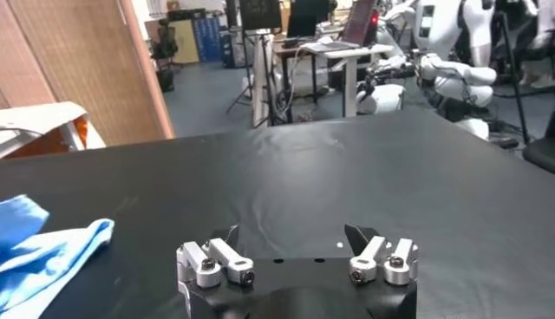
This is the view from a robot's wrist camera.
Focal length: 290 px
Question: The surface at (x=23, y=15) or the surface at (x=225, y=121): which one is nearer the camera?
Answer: the surface at (x=23, y=15)

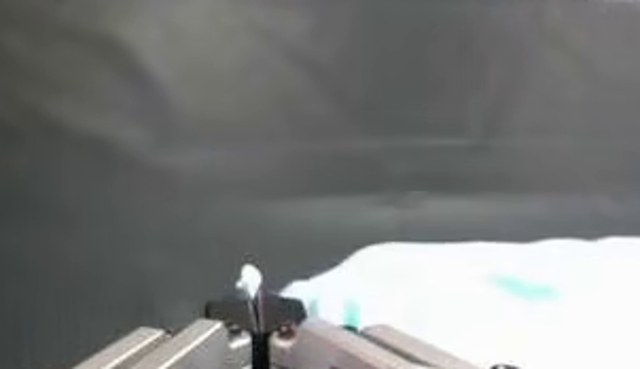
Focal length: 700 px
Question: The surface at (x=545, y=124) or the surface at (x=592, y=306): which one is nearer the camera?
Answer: the surface at (x=592, y=306)

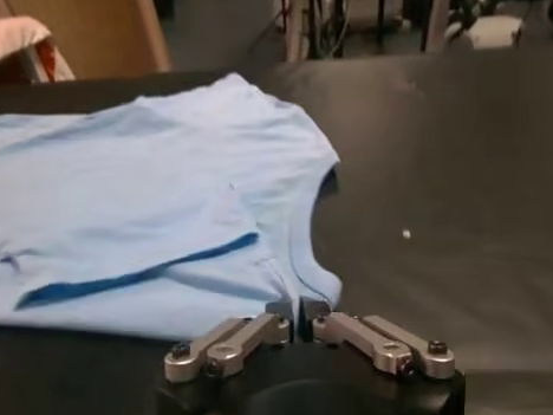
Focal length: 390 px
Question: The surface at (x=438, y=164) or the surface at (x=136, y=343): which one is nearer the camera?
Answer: the surface at (x=136, y=343)

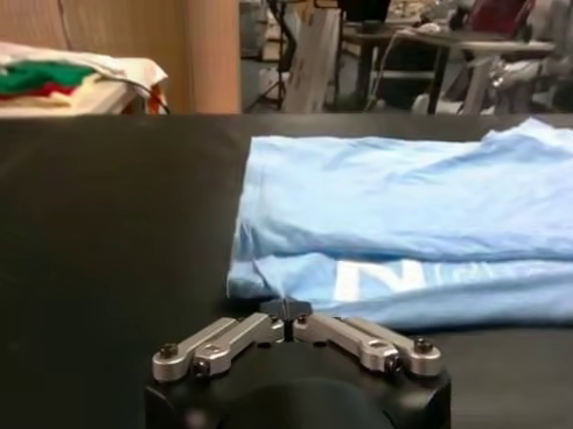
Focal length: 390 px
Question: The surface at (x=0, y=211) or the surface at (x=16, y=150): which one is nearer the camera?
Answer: the surface at (x=0, y=211)

